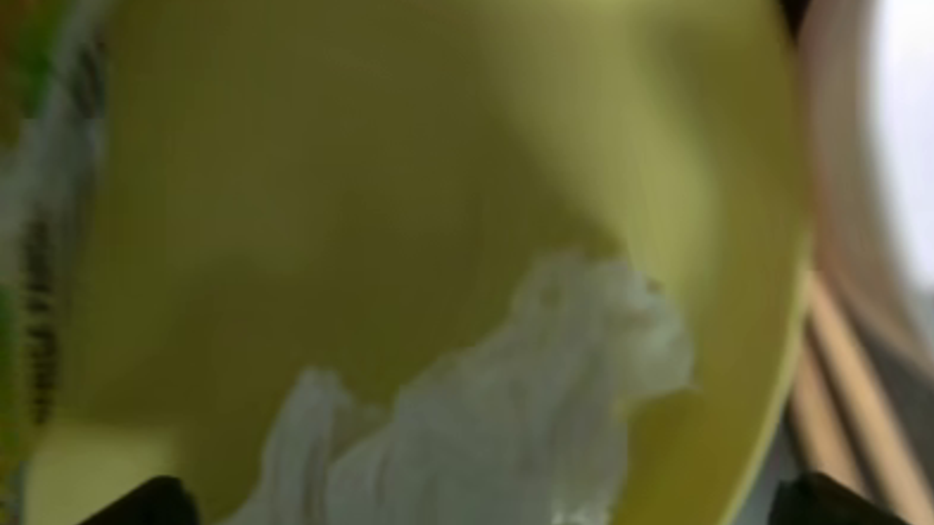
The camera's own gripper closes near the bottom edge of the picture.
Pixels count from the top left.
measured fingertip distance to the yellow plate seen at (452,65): 3 inches.
